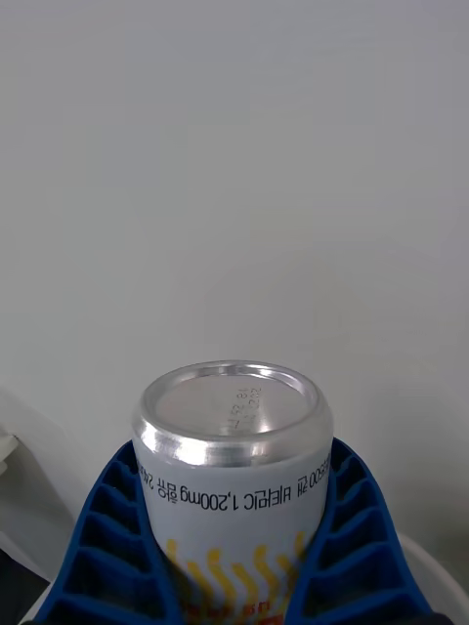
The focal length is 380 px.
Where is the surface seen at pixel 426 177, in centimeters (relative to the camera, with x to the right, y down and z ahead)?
(9.5, -6.7, 18.7)

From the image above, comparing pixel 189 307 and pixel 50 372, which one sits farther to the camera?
pixel 50 372

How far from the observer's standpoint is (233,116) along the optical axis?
222 millimetres

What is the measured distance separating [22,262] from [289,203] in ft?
0.98

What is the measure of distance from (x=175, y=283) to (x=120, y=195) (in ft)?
0.27

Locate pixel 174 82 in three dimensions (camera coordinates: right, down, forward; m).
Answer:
(-0.036, -0.142, 0.233)

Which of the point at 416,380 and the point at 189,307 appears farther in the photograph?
the point at 189,307

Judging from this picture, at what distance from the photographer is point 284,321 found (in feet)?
0.89

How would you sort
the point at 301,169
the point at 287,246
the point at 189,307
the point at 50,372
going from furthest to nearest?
the point at 50,372 → the point at 189,307 → the point at 287,246 → the point at 301,169

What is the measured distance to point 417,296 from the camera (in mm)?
211

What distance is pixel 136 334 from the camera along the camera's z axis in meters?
0.36

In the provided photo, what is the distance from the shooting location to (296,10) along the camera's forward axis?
18.2 centimetres

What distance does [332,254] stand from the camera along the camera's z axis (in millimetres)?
233

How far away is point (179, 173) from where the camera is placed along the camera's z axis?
26.4 centimetres

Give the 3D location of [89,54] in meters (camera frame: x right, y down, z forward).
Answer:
(-0.096, -0.174, 0.254)

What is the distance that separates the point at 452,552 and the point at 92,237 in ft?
1.25

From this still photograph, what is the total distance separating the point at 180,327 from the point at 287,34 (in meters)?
0.22

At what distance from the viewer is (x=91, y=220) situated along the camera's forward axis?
1.071ft

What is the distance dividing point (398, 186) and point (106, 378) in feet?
1.10

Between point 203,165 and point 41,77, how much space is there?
151mm

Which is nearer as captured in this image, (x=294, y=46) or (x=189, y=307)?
(x=294, y=46)

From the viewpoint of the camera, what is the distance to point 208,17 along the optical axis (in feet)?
0.67

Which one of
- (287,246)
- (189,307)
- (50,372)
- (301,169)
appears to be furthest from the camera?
(50,372)
